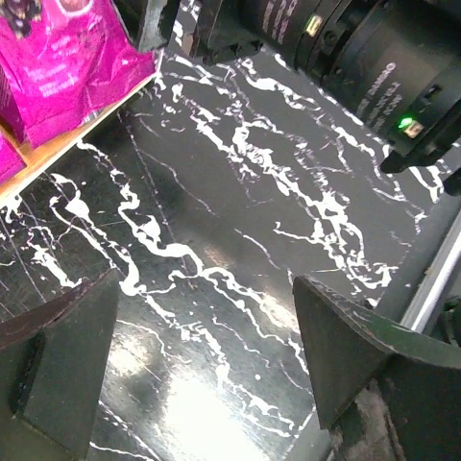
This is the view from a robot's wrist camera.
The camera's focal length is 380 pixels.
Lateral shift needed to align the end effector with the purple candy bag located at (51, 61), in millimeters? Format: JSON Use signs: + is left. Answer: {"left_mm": 112}
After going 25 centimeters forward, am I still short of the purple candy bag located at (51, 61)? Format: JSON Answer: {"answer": false}
